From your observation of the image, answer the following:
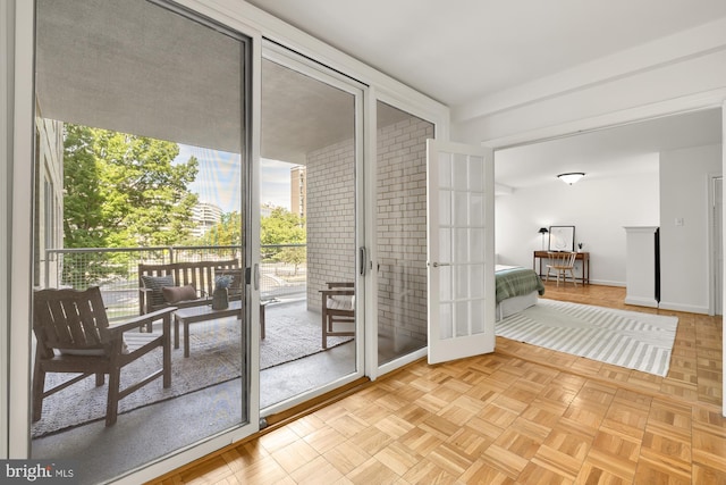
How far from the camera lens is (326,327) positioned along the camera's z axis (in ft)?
8.82

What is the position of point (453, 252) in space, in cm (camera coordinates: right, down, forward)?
(83, 9, 304)

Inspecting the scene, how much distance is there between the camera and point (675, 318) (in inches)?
175

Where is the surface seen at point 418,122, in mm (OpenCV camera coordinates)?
(525, -1148, 3139)

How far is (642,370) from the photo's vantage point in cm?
279

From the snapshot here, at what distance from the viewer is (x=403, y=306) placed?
9.89ft

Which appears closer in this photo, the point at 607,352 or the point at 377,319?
the point at 377,319

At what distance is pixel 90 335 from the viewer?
1.46 metres

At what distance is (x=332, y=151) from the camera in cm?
268

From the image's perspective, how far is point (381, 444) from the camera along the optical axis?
6.01 ft

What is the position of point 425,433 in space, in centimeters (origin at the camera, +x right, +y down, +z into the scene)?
(37, 112, 193)

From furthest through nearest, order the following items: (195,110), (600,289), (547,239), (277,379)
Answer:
1. (547,239)
2. (600,289)
3. (277,379)
4. (195,110)

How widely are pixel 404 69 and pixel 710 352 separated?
13.1 feet

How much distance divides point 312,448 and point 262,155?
6.49 feet

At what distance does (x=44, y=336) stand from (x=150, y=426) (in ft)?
2.03

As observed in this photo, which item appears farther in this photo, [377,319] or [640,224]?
[640,224]

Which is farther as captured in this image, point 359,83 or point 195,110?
point 359,83

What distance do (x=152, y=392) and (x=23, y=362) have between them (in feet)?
1.65

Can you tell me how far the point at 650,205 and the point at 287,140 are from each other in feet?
26.1

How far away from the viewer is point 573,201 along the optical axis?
7.99 meters

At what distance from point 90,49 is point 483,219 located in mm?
2983

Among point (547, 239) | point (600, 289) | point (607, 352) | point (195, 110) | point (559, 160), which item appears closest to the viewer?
point (195, 110)

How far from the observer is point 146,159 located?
1.57 m
